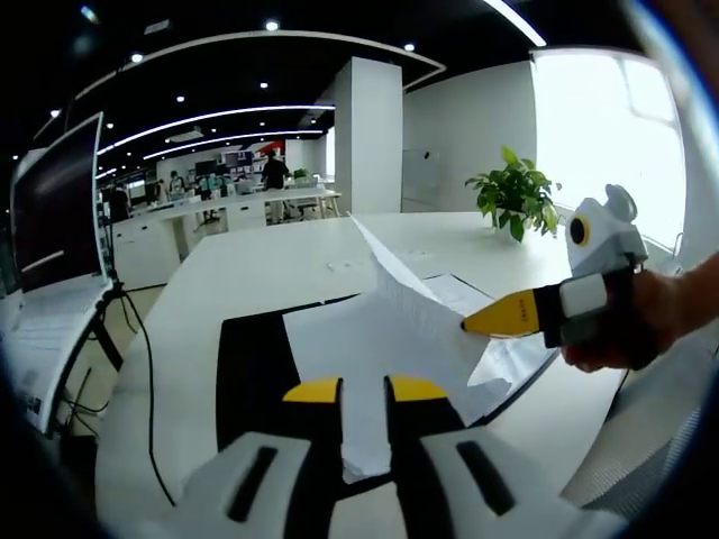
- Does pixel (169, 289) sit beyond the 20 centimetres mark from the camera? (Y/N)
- Y.
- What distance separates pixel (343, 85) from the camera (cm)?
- Approx. 244.6 centimetres.
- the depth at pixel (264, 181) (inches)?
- Approx. 159.4 inches.
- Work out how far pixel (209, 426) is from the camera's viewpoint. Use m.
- Approx. 0.174 metres.
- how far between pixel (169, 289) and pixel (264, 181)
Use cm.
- Approx. 423.0 centimetres.
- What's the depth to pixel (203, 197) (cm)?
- Approx. 449.8 centimetres.
